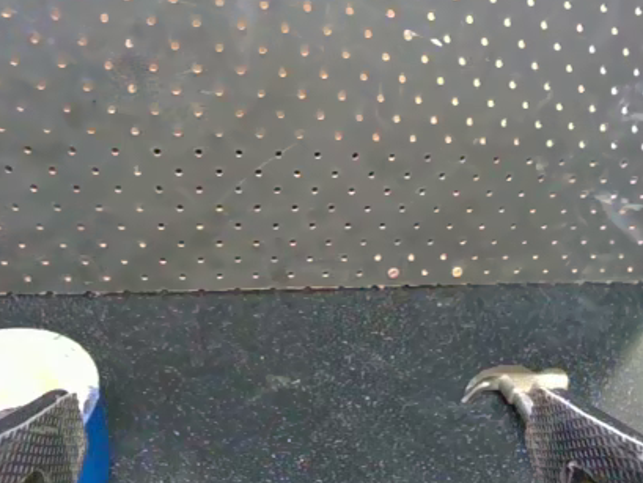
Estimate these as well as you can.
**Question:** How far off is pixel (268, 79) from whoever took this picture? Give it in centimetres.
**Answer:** 31.1 cm

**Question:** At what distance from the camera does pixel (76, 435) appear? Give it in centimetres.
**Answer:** 9.3 cm

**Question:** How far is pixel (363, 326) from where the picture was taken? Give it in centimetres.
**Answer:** 35.3 cm

